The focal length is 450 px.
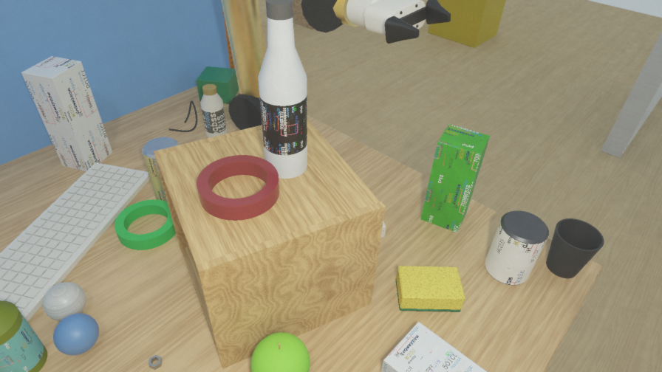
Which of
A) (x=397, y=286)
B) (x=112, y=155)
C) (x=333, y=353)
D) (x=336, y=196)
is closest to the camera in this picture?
(x=336, y=196)

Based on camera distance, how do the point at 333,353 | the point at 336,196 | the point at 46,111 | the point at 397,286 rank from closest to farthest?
the point at 336,196 → the point at 333,353 → the point at 397,286 → the point at 46,111

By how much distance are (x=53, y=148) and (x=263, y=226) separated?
725 millimetres

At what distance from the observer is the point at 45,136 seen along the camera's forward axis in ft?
3.318

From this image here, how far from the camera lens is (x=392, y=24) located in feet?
2.223

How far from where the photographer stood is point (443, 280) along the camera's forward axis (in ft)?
2.363

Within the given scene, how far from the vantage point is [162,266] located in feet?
2.528

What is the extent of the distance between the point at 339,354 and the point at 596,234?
470 millimetres

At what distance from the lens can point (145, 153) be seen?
0.815m

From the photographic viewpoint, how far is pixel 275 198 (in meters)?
0.584

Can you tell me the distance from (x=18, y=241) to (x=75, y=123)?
24.8cm

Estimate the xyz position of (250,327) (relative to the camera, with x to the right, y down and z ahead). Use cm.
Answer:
(-10.9, 19.0, 60.6)

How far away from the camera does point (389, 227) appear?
85.9 centimetres

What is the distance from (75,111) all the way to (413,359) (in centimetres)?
77.1

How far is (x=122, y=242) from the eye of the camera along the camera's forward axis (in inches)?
31.49

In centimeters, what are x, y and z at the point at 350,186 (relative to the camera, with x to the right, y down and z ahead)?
(2.7, 0.1, 61.8)

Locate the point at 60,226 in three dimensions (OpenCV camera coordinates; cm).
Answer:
(-48.6, 7.4, 81.1)

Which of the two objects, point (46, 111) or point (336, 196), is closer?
point (336, 196)

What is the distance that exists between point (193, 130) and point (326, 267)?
632 millimetres

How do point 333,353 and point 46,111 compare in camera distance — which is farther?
point 46,111

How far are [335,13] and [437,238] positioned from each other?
0.450 meters

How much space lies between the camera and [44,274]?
731 mm
